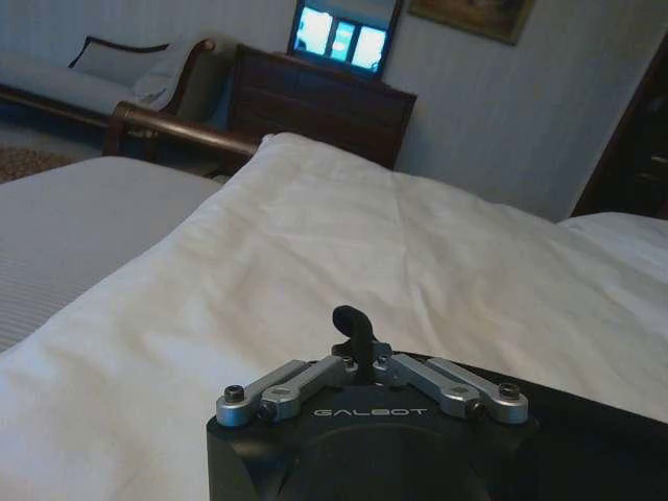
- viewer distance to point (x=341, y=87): 2558 millimetres
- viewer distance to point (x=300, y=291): 407 millimetres
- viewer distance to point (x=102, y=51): 2871 millimetres
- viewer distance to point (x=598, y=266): 811 millimetres
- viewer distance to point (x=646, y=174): 2970 millimetres
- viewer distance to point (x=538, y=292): 594 millimetres
